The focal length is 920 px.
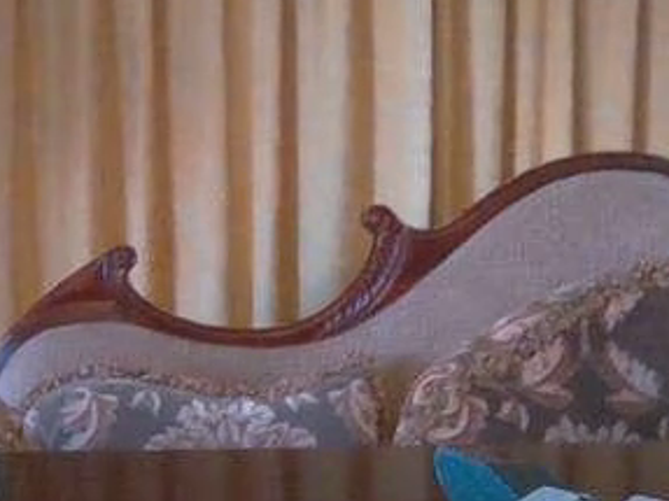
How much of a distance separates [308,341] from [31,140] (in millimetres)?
980

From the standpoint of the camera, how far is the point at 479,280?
202.3 centimetres

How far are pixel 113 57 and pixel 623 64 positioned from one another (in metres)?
1.40

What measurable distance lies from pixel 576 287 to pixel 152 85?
3.960 feet

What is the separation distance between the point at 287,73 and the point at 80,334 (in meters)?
0.99

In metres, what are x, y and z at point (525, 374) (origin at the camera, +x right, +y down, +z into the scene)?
(0.350, 0.232, 1.807)

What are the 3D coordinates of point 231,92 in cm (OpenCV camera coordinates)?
(-27.9, -42.8, 246.6)

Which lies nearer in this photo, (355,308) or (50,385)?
(50,385)

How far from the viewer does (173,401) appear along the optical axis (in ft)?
5.63

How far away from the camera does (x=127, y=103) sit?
241.7cm

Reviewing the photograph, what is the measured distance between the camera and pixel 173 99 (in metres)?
2.44

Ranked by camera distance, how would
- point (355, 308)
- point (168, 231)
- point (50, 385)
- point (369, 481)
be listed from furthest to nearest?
1. point (168, 231)
2. point (355, 308)
3. point (50, 385)
4. point (369, 481)

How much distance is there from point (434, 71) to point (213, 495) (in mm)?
1987

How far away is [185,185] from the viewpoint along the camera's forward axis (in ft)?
8.09

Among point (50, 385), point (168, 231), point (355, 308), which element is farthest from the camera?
point (168, 231)

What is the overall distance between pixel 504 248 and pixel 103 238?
3.429ft

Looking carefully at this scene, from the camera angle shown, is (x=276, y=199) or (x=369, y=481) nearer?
(x=369, y=481)

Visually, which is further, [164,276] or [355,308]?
[164,276]

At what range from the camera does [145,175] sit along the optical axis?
8.023ft

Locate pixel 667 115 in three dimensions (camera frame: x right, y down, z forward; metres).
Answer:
(0.902, -0.374, 2.716)

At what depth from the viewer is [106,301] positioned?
191.3 cm

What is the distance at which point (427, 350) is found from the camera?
6.448 ft

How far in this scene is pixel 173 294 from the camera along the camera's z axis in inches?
97.82
